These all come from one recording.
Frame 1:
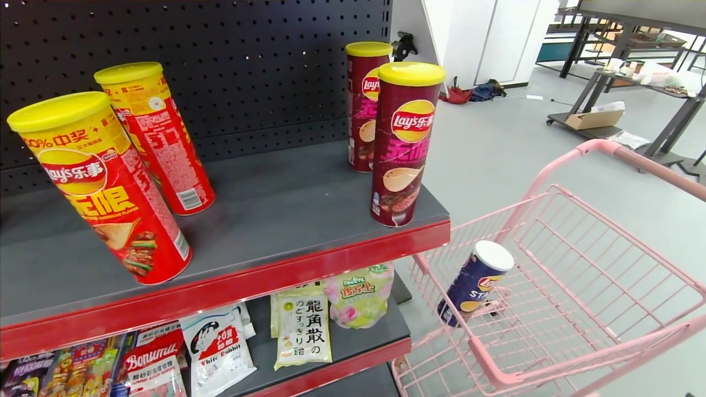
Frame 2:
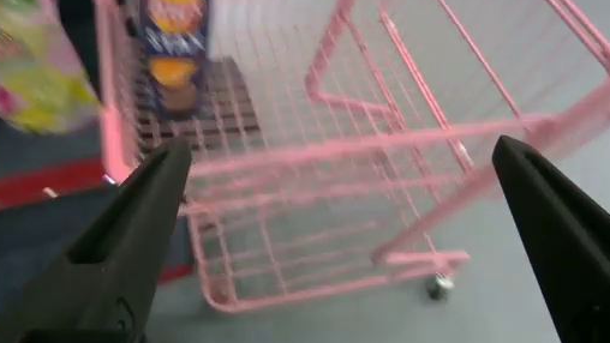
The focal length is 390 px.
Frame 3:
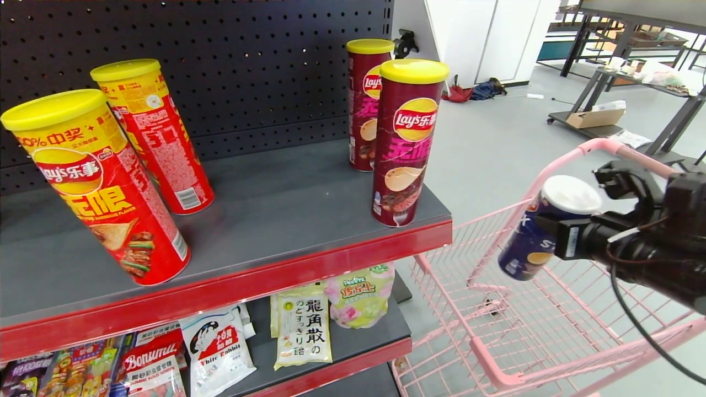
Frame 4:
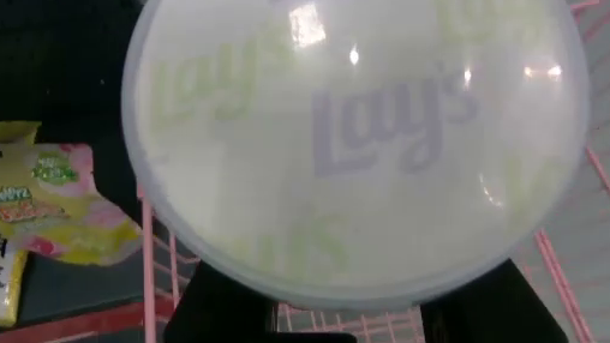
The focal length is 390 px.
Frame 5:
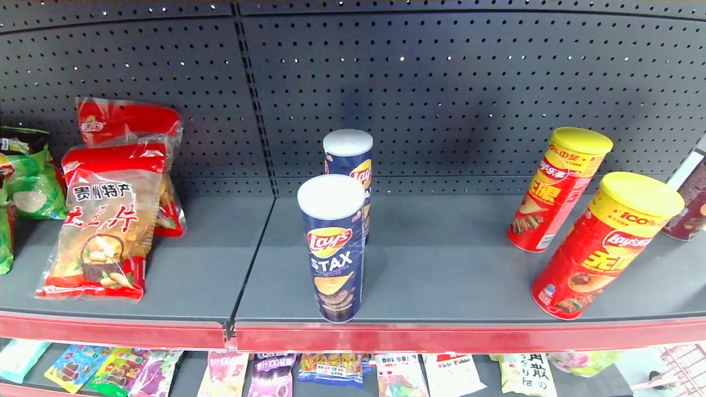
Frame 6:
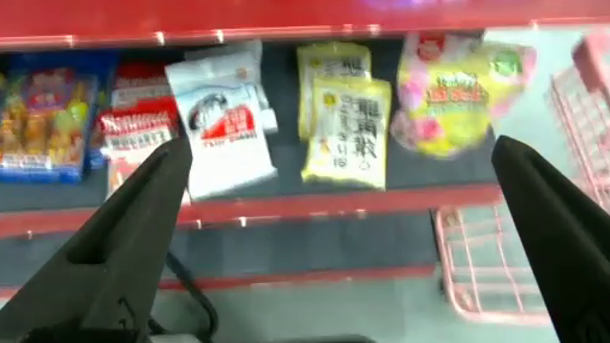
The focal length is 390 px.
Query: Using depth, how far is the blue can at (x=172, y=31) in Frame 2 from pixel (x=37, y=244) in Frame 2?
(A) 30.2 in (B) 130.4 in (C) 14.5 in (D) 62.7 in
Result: (A)
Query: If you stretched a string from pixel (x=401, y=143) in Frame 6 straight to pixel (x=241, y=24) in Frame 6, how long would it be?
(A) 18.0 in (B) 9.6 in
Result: (A)
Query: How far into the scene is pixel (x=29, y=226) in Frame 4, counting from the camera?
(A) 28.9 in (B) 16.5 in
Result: (B)
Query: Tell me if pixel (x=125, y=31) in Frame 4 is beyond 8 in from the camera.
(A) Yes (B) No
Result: (A)
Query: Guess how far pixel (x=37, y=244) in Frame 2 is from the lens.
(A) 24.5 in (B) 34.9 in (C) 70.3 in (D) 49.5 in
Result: (B)
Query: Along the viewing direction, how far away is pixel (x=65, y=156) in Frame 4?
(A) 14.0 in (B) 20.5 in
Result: (A)
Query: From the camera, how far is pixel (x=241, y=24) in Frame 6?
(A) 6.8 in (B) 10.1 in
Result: (B)
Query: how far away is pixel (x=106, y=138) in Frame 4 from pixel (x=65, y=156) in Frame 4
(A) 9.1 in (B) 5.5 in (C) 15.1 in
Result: (A)
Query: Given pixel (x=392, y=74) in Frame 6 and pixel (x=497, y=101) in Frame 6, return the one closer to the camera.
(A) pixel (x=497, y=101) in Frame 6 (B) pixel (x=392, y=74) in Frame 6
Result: (A)
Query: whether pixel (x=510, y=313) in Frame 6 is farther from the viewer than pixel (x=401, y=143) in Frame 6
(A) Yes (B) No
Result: (A)
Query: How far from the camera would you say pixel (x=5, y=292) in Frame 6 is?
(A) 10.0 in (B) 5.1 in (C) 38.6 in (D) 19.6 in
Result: (C)
